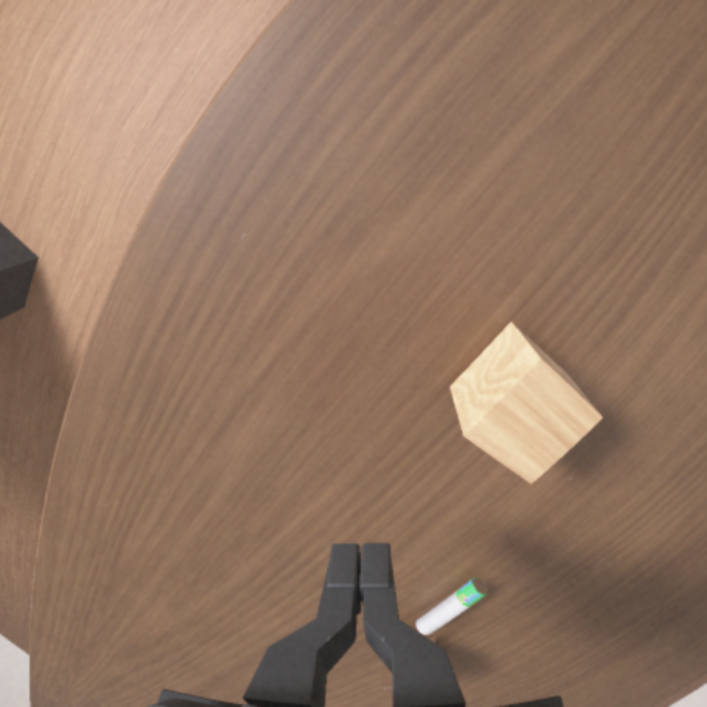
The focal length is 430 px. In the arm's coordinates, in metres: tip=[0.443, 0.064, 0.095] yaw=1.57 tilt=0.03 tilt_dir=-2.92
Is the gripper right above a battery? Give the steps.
Battery: pixel (452, 606)
Spot straight below the gripper: (368, 462)
Offset right in the picture ≈ 0.035 m
Offset up in the picture ≈ -0.085 m
Picture right, in the arm's axes = (cos(yaw), sin(yaw)) = (cos(1.57), sin(1.57)) = (0.001, 1.000)
Picture up, in the arm's axes = (-sin(yaw), cos(yaw)) = (-1.000, 0.001)
Move = offset right × picture right + offset up × picture up = 0.035 × (0.001, 1.000) + (-0.085) × (-1.000, 0.001) = (0.085, 0.035) m
New position = tip + move = (0.443, 0.064) + (0.085, 0.035) = (0.528, 0.099) m
Length of the move = √(0.085² + 0.035²) = 0.092 m
Lined up (within 0.02 m)? 0.092 ≥ 0.02, so no
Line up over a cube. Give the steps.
Cube: pixel (522, 405)
Spot straight below the gripper: (368, 462)
Offset right in the picture ≈ 0.045 m
Offset up in the picture ≈ 0.040 m
Picture right, in the arm's axes = (cos(yaw), sin(yaw)) = (cos(1.57), sin(1.57)) = (0.001, 1.000)
Picture up, in the arm's axes = (-sin(yaw), cos(yaw)) = (-1.000, 0.001)
Move = offset right × picture right + offset up × picture up = 0.045 × (0.001, 1.000) + 0.040 × (-1.000, 0.001) = (-0.040, 0.045) m
New position = tip + move = (0.443, 0.064) + (-0.040, 0.045) = (0.403, 0.109) m
Length of the move = √((-0.040)² + 0.045²) = 0.060 m
Lined up to begin with (within 0.02 m)? 0.060 ≥ 0.02, so no
